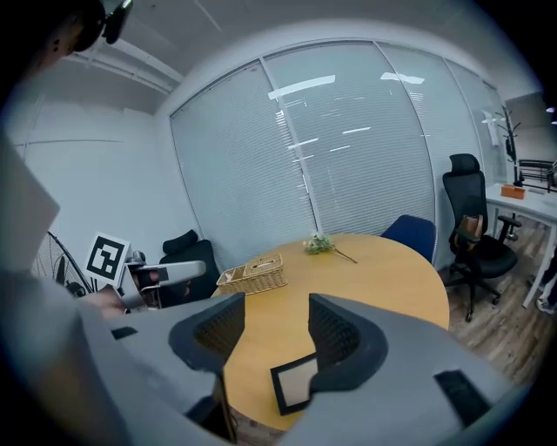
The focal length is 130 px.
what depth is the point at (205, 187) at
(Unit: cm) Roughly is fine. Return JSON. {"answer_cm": 102}
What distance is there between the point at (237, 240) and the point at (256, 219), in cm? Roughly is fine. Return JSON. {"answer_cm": 27}
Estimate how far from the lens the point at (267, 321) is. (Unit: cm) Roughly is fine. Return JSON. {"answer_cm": 37}
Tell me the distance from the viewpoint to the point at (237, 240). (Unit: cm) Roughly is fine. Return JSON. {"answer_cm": 111}
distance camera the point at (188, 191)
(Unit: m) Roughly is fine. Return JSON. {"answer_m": 1.06}
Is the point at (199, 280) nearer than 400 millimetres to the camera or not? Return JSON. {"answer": false}
